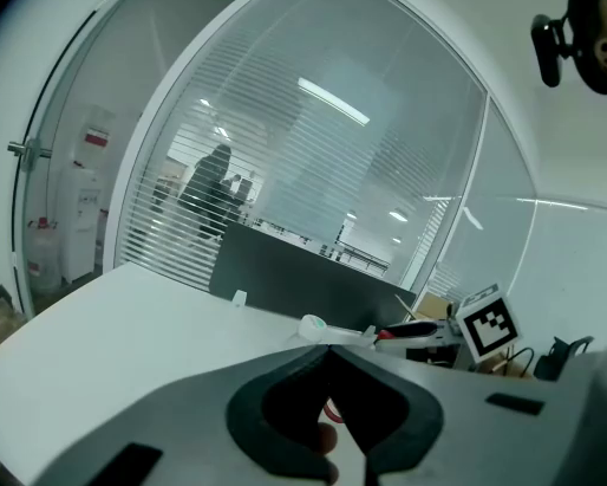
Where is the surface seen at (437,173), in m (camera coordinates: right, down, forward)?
(0.600, -0.332, 0.654)

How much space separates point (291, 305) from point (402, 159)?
713 mm

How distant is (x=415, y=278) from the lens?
752mm

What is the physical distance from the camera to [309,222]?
2.063 feet

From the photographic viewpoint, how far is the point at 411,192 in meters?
0.658

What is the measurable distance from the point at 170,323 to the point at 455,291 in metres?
1.295

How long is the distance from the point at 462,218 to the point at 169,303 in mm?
1260

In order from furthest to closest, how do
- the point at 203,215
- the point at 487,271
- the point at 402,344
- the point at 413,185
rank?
the point at 487,271, the point at 413,185, the point at 203,215, the point at 402,344

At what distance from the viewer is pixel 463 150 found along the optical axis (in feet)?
2.123

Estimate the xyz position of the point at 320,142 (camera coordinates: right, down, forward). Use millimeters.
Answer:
(53, -350, 577)

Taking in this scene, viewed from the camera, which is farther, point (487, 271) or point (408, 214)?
point (487, 271)

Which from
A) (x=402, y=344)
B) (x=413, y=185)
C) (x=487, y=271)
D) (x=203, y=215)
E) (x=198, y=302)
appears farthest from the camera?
(x=487, y=271)

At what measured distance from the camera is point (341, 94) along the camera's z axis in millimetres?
534

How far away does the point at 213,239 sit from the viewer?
1.789 ft

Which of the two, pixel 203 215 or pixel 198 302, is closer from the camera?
pixel 198 302

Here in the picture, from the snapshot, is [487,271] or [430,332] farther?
[487,271]

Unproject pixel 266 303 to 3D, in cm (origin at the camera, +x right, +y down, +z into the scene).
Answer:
(-12.6, 19.8, 56.9)

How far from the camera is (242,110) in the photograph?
0.506 meters

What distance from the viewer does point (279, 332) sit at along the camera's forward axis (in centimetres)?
49.4

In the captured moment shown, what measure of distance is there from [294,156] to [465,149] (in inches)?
34.87

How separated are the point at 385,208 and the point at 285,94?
55.8 centimetres

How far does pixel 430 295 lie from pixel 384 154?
0.558 metres

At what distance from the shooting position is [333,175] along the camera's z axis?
0.609 m
